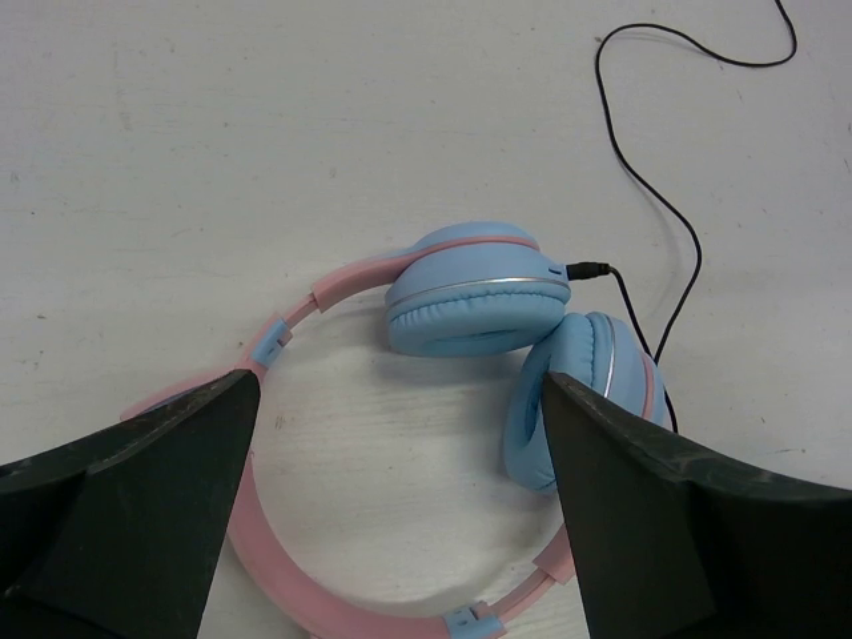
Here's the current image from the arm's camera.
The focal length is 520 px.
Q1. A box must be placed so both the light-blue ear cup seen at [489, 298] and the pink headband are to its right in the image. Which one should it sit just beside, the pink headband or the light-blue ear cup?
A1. the pink headband

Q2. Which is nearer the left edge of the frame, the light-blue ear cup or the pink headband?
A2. the pink headband

